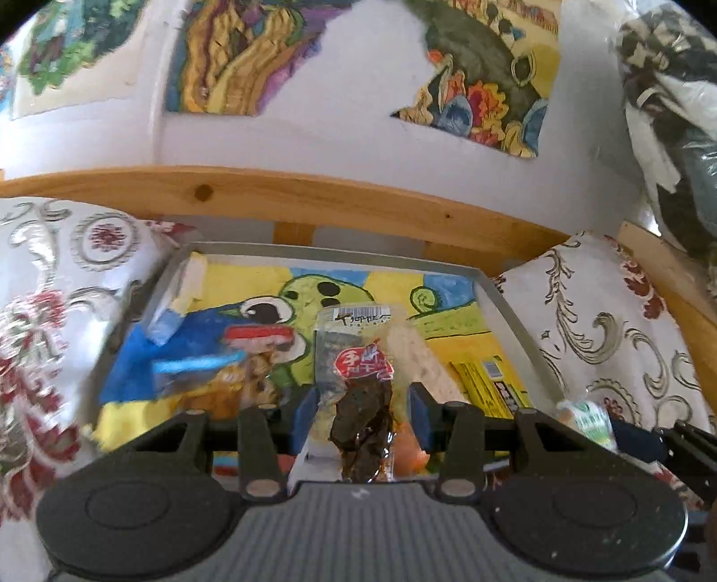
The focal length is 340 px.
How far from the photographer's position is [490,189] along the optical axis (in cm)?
45.0

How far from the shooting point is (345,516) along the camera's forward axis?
0.050 metres

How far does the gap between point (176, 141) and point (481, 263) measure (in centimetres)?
43.5

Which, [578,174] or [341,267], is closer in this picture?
[341,267]

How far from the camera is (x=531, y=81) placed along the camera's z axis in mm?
363

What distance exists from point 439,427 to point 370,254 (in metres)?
0.294

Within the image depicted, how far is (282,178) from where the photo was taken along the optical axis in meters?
0.331

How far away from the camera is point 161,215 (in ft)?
1.039

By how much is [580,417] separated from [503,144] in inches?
16.45

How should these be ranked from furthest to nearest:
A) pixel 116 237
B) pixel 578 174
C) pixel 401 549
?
1. pixel 578 174
2. pixel 116 237
3. pixel 401 549

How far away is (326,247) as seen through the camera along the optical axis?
38.3 centimetres

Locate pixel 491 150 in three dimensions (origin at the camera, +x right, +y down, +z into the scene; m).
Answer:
(0.190, -0.235, 0.419)

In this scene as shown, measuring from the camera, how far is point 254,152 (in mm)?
369

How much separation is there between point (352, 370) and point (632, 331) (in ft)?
0.962

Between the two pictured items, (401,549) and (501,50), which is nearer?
(401,549)

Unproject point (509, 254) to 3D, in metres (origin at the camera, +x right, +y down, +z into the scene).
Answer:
(0.206, -0.078, 0.425)

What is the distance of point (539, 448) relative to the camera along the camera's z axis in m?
0.069
